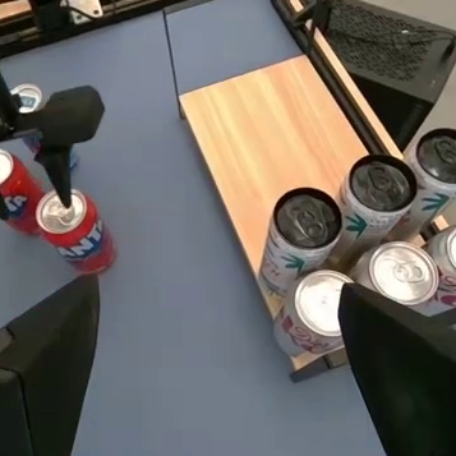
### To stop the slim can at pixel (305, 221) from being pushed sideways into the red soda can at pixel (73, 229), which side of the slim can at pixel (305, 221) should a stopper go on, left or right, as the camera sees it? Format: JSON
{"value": "left"}

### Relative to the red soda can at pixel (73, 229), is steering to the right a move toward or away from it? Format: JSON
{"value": "away from"}

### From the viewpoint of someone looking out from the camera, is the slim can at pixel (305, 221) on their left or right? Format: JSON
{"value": "right"}

